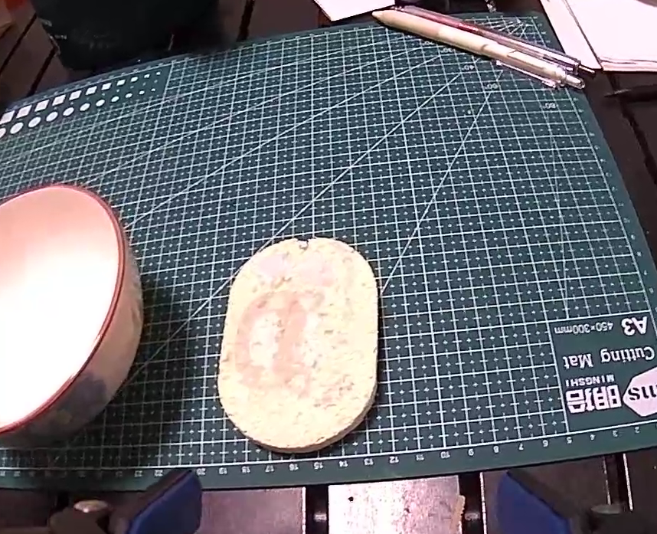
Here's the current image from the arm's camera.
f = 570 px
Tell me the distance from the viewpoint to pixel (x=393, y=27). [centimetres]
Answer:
~35.3 centimetres
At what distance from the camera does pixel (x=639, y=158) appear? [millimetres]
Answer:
~267 millimetres
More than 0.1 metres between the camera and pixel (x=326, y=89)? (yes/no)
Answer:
Yes
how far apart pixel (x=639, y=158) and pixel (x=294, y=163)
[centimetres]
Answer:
~18.3 centimetres
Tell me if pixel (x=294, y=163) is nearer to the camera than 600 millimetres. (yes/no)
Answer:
Yes
